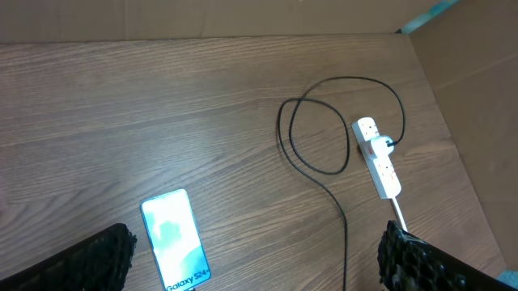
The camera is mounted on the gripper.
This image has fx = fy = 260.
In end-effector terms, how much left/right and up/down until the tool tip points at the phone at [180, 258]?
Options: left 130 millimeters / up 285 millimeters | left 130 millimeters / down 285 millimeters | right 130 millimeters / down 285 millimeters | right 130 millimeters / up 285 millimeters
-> left 130 millimeters / down 285 millimeters
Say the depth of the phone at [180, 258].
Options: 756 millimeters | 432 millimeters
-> 432 millimeters
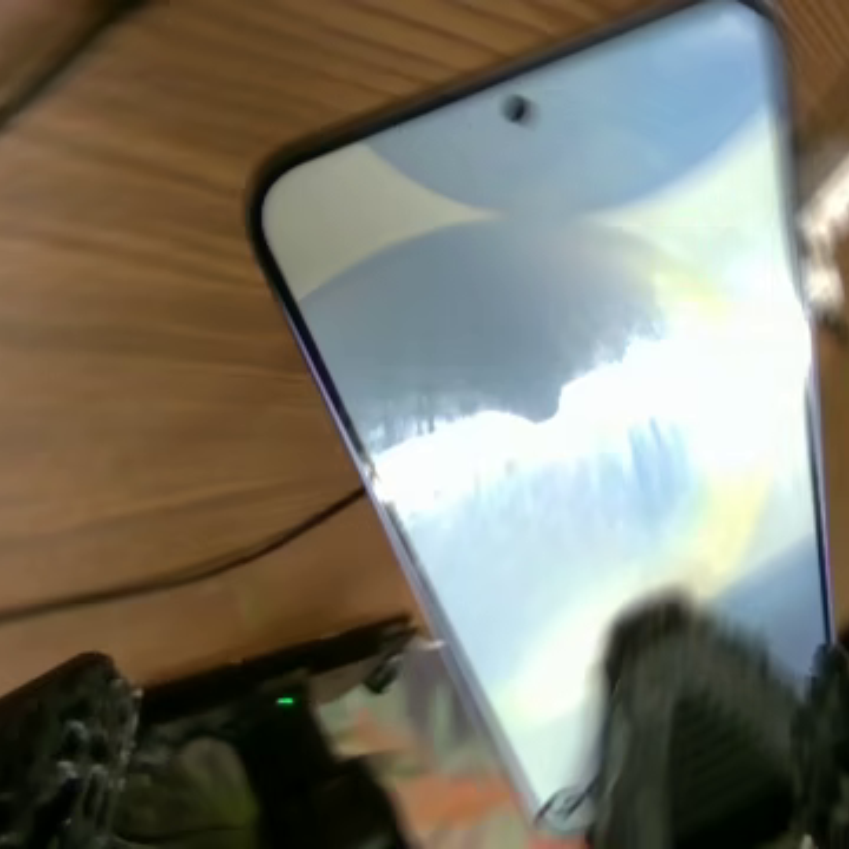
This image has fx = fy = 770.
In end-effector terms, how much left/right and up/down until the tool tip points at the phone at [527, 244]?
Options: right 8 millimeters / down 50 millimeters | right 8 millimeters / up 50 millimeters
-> right 8 millimeters / up 50 millimeters
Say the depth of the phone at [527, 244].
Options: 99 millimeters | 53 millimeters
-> 99 millimeters
